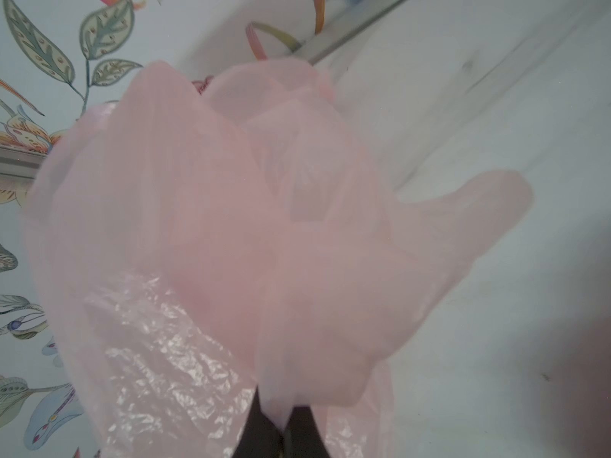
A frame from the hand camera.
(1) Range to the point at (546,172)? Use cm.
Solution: 18.0 centimeters
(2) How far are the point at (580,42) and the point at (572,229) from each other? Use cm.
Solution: 10.9 centimeters
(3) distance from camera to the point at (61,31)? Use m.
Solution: 0.218 meters
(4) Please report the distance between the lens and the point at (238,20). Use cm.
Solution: 25.7 centimeters
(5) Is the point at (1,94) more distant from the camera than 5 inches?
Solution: Yes
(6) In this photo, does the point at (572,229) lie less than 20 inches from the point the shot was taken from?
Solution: Yes
